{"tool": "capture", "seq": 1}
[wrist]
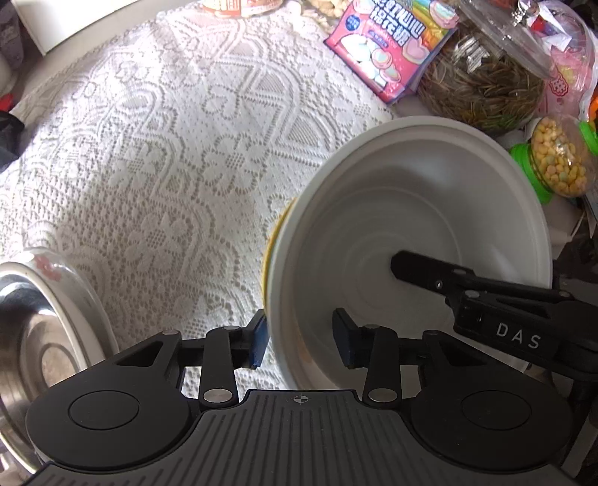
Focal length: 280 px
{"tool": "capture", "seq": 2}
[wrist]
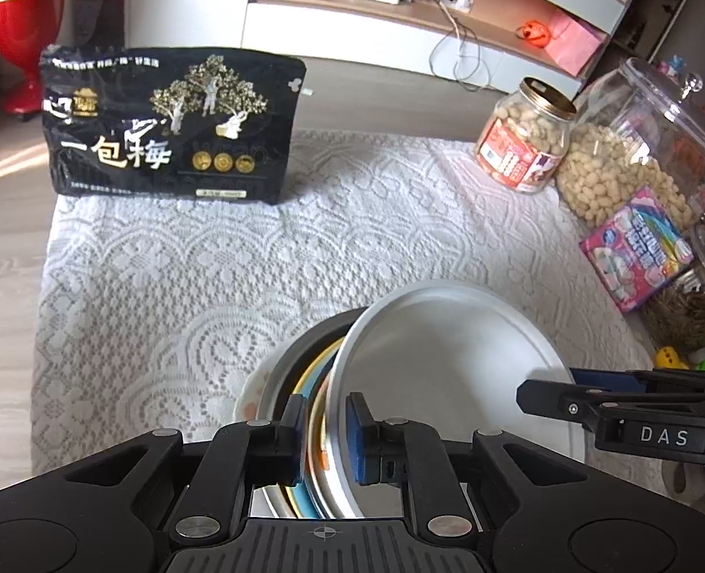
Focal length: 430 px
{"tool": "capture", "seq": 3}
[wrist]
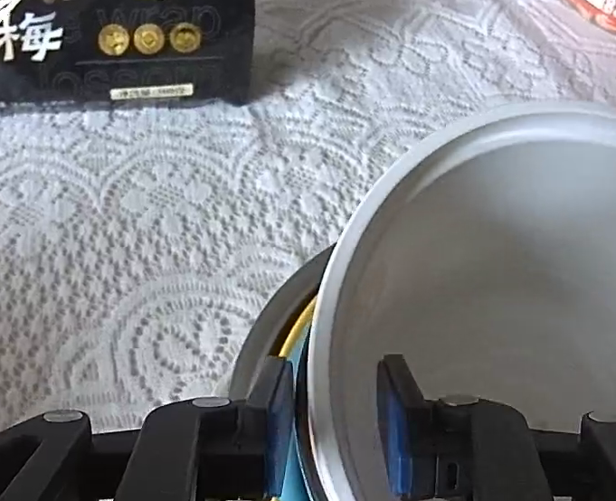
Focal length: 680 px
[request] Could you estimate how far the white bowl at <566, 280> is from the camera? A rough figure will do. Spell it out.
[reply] nineteen centimetres
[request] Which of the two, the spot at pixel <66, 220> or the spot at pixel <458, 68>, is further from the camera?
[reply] the spot at pixel <458, 68>
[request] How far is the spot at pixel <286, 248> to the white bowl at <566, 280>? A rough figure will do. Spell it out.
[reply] eighteen centimetres
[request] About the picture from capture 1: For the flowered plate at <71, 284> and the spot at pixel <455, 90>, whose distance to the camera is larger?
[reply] the spot at pixel <455, 90>
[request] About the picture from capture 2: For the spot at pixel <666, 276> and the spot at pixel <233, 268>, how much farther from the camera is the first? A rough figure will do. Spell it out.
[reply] seven centimetres
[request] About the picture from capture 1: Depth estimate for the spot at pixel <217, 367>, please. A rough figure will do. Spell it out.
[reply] seven centimetres
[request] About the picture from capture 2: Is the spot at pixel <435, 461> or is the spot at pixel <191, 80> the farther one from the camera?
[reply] the spot at pixel <191, 80>
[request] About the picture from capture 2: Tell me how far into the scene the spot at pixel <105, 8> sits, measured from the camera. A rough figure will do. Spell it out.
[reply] one hundred twenty-four centimetres
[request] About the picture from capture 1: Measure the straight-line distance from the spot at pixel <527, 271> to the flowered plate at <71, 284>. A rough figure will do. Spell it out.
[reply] thirty-one centimetres
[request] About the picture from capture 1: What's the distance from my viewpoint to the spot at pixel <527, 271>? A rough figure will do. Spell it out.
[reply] twelve centimetres
